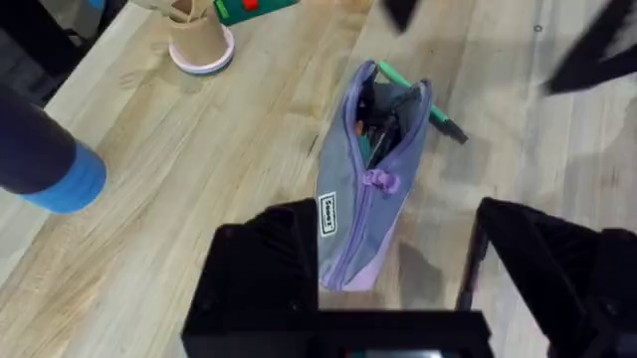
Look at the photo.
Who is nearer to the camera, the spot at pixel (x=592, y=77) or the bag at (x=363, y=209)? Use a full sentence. Between the spot at pixel (x=592, y=77) and the bag at (x=363, y=209), the lens is nearest to the spot at pixel (x=592, y=77).
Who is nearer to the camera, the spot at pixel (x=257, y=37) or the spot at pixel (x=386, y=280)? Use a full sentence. Between the spot at pixel (x=257, y=37) and the spot at pixel (x=386, y=280), the lens is nearest to the spot at pixel (x=386, y=280).
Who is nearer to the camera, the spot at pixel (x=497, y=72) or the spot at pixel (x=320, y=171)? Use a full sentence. Between the spot at pixel (x=497, y=72) and the spot at pixel (x=320, y=171), the lens is nearest to the spot at pixel (x=320, y=171).
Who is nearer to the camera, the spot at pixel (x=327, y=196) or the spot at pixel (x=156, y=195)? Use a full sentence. Between the spot at pixel (x=327, y=196) and the spot at pixel (x=156, y=195), the lens is nearest to the spot at pixel (x=327, y=196).
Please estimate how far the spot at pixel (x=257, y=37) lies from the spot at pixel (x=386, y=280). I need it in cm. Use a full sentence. The direct distance between the spot at pixel (x=257, y=37) and the spot at pixel (x=386, y=280) works out to 34.6cm.
